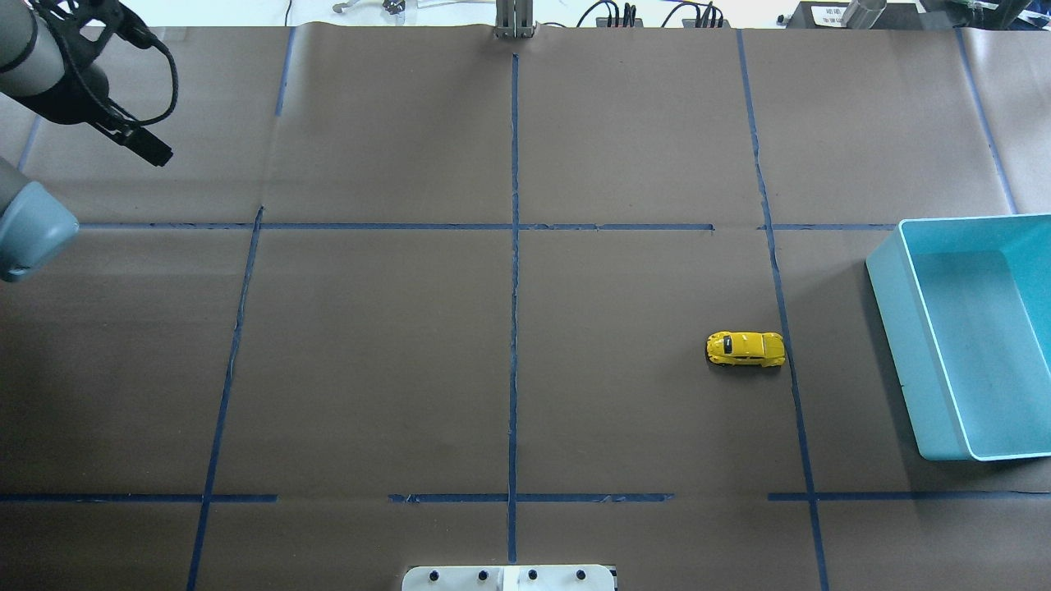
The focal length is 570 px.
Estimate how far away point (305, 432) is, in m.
0.79
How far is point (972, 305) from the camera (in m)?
0.85
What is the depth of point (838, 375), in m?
0.82
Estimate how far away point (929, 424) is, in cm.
76.0
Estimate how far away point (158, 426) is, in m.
0.79
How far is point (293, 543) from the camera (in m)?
0.73
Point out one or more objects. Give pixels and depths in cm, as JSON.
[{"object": "silver metal cylinder", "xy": [858, 14], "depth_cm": 107.6}, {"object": "grey aluminium frame post", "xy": [514, 19], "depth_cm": 99.1}]
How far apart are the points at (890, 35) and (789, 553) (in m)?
0.91
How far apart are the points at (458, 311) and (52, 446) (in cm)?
56.8
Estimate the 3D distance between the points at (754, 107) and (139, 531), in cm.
110.9
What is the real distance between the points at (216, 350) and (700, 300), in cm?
70.9
